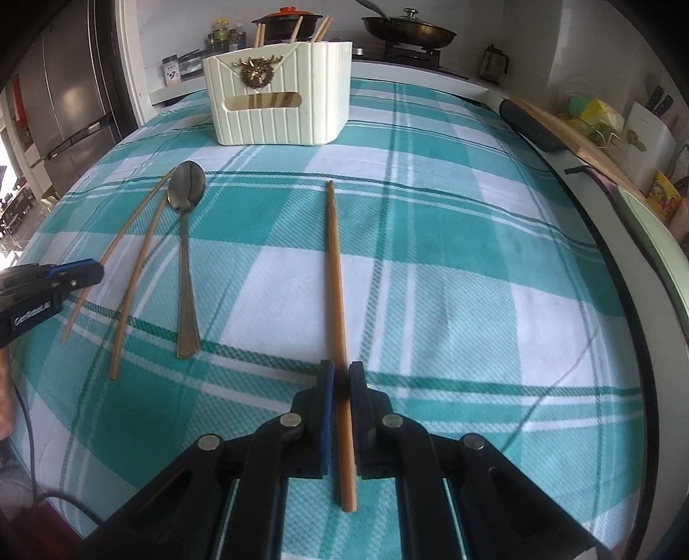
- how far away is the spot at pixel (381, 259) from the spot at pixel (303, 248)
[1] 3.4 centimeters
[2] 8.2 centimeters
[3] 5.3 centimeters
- 3
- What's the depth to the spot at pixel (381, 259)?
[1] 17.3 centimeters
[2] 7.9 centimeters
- 1
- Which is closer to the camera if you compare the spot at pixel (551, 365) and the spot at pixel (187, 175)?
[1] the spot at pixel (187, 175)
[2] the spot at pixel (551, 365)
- 2
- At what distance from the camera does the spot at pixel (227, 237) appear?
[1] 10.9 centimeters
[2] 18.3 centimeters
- 2
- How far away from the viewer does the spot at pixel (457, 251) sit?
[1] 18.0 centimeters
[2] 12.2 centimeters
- 1
